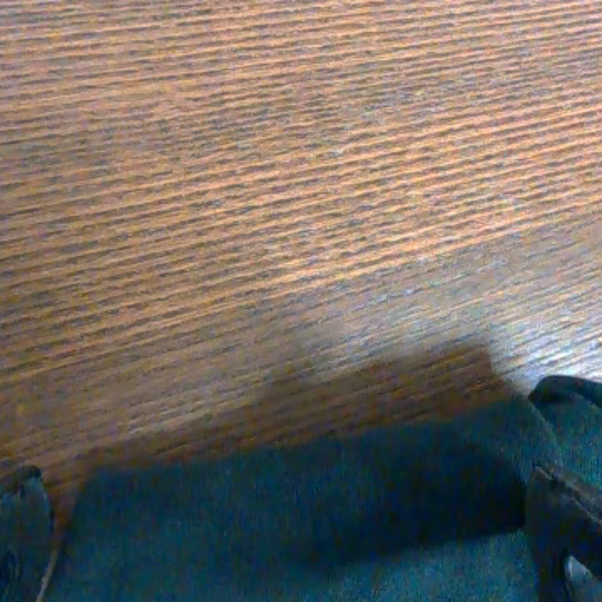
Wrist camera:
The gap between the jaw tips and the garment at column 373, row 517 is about 0.019 m.
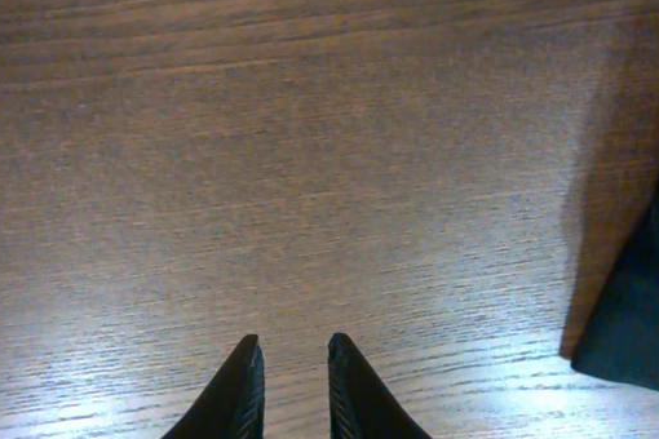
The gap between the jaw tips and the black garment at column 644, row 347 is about 0.181 m.
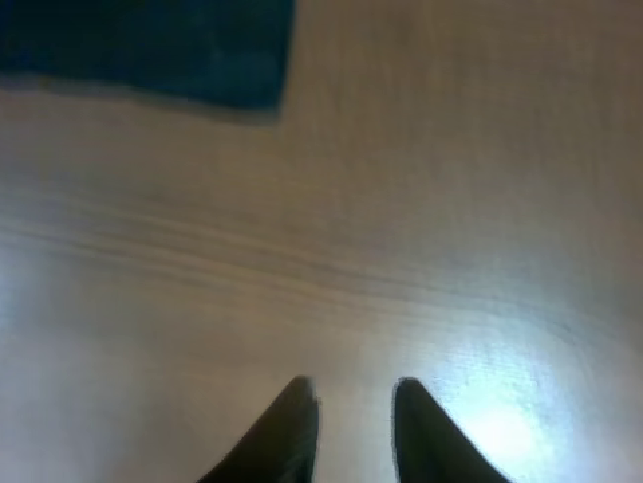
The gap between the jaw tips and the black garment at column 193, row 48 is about 0.217 m.
